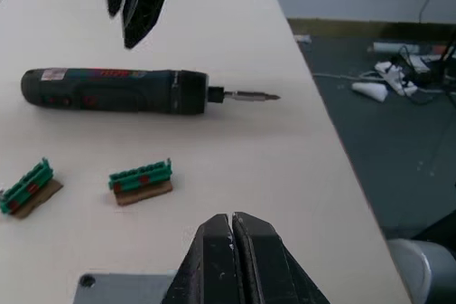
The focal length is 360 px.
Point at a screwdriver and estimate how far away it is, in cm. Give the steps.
Position in the image: (172, 92)
Opposite edges: (21, 85), (279, 96)
Apparent size = sqrt((279 - 21)**2 + (96 - 85)**2) = 258 px
Real size ~ 23.1 cm
Depth = focal length * real size / apparent size = 360 * 23.1 / 258 = 32.2 cm
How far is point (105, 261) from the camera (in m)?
0.22
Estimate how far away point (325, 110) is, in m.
0.32
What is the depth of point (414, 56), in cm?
150.4
